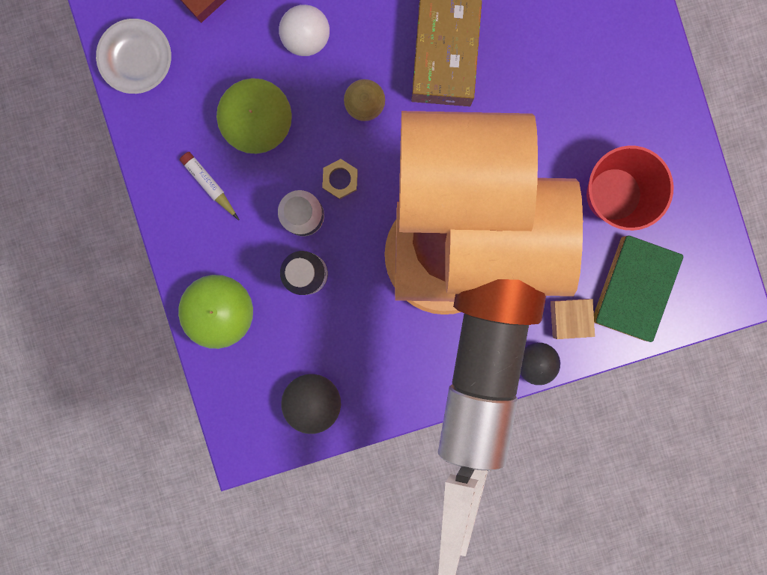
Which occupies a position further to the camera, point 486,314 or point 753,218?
point 753,218

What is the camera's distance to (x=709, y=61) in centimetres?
256.4

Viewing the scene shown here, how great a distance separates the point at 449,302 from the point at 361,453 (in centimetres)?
102.5

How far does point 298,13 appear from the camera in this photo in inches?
61.74

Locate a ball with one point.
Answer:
(311, 403)

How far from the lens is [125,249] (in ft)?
8.414

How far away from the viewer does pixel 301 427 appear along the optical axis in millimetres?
1568

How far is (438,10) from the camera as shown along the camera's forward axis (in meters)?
1.549

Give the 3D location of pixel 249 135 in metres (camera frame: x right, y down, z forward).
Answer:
(-0.146, -0.166, 1.551)

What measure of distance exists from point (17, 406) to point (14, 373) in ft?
0.191

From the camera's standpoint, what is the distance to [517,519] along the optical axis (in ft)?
8.416

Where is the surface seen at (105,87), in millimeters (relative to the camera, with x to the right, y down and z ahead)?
(-317, -227, 1621)

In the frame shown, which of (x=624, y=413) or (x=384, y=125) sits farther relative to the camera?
(x=624, y=413)

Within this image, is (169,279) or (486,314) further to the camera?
(169,279)

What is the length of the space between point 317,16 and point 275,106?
0.114 metres

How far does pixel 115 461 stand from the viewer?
100.99 inches

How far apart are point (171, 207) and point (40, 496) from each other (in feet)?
3.673

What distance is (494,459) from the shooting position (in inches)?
49.29
